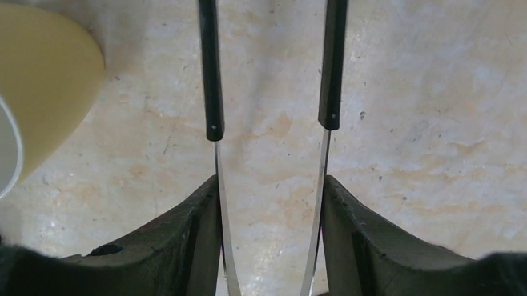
The lateral correction needed for the yellow mug located at (22, 57) is to the left.
The along-axis distance from the fingertips to the yellow mug located at (22, 57) works out to 3 cm.
